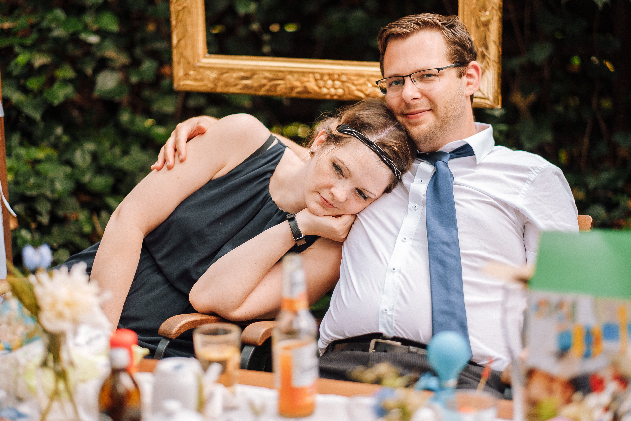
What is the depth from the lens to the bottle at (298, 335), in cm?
211.0
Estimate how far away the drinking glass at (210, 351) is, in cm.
225.0
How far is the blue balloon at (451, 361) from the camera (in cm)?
210.0
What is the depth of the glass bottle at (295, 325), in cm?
211.0
